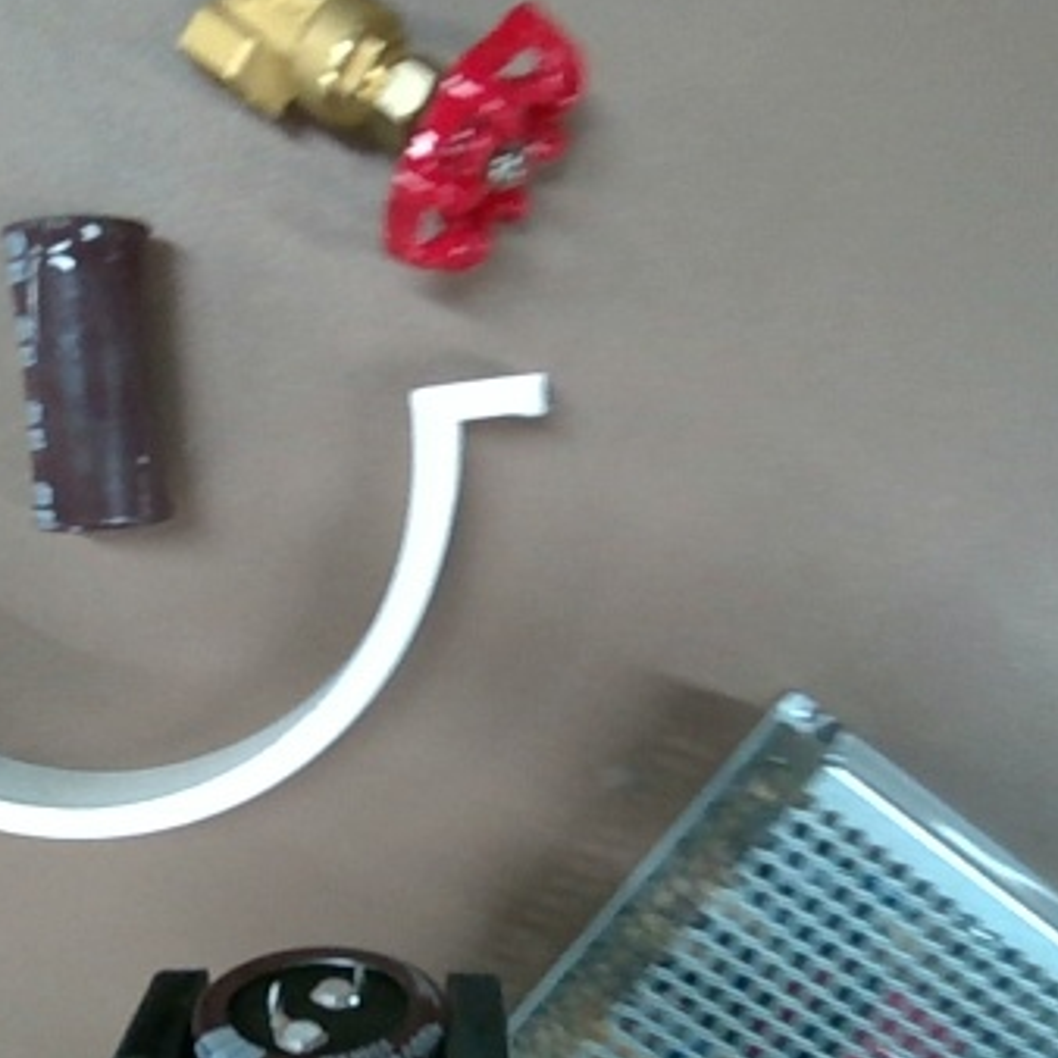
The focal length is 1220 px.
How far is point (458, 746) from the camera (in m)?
0.279
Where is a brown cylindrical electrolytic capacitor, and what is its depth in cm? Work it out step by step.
Location: (70, 267)
Endpoints: (75, 218), (100, 530)
Apparent size = sqrt((100 - 75)**2 + (530 - 218)**2) = 313 px
Real size ~ 6.1 cm
Depth = focal length * real size / apparent size = 1220 * 6.1 / 313 = 23.8 cm
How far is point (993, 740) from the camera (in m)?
0.274
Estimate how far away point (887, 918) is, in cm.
24.3
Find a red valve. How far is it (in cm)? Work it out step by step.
Location: (489, 129)
Endpoints: (413, 263), (556, 24)
Apparent size = sqrt((556 - 413)**2 + (263 - 24)**2) = 279 px
Real size ~ 4.8 cm
Depth = focal length * real size / apparent size = 1220 * 4.8 / 279 = 21.0 cm
